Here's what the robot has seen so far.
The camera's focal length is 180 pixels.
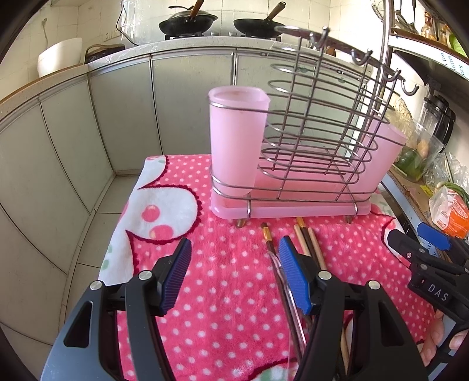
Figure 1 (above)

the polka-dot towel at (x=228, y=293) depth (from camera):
18.0 centimeters
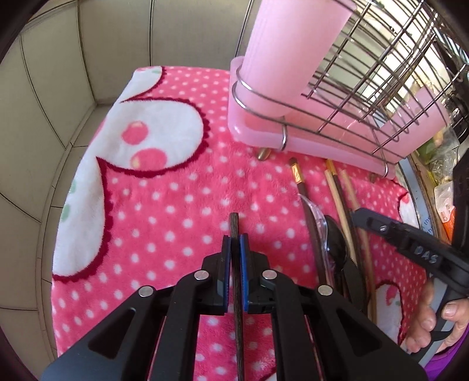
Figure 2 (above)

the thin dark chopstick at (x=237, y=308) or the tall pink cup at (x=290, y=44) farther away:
the thin dark chopstick
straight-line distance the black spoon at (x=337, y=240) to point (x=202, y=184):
13.4 centimeters
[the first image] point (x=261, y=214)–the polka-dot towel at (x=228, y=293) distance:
10.6 centimeters
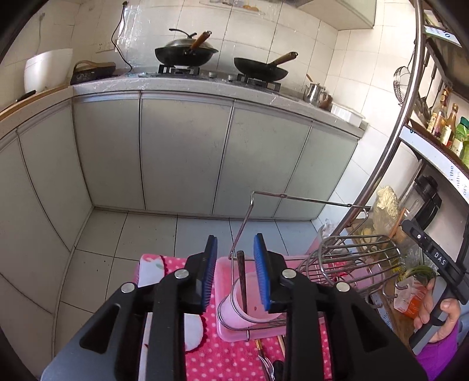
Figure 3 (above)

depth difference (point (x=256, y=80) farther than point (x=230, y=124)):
12.8 centimeters
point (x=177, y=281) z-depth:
7.3 centimeters
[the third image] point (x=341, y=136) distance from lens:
83.6 centimeters
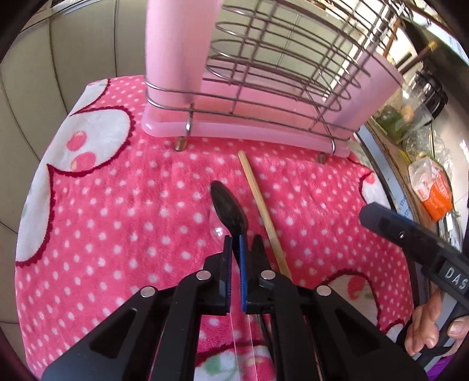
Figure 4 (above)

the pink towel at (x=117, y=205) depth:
13.2 centimeters
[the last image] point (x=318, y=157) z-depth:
23.6 centimeters
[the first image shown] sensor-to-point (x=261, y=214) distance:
23.1 centimeters
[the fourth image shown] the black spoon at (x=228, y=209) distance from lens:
13.2 centimeters
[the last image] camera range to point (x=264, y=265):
9.3 centimeters
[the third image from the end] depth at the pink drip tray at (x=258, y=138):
15.1 centimeters
